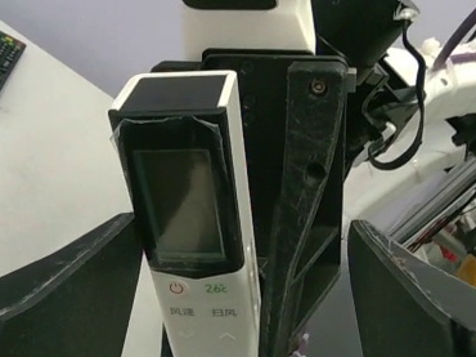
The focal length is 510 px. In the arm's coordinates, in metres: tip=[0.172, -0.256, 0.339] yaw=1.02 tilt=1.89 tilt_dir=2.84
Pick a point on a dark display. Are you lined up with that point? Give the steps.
Dark display: pixel (175, 178)
Where the gripper would land if lowered vertically: (242, 226)
Gap right in the picture ≈ -0.026 m
Gap up in the picture ≈ -0.011 m (measured in the arm's xy plane; from this camera angle, the point appears above the landing spot)
Picture right, in the arm's axes = (cos(yaw), sin(yaw)) = (cos(1.02), sin(1.02)) = (0.523, 0.852)
Picture up, in the arm's axes = (-sin(yaw), cos(yaw)) = (-0.852, 0.523)
Move = gap right × picture right + gap up × picture up = -0.026 × (0.523, 0.852) + (-0.011) × (-0.852, 0.523) = (-0.004, -0.028) m
Goal = tip + move = (0.172, -0.256) + (-0.004, -0.028) = (0.168, -0.284) m
Distance to move = √((-0.004)² + (-0.028)²) = 0.028 m
Lined up (within 0.02 m)? 0.028 ≥ 0.02, so no
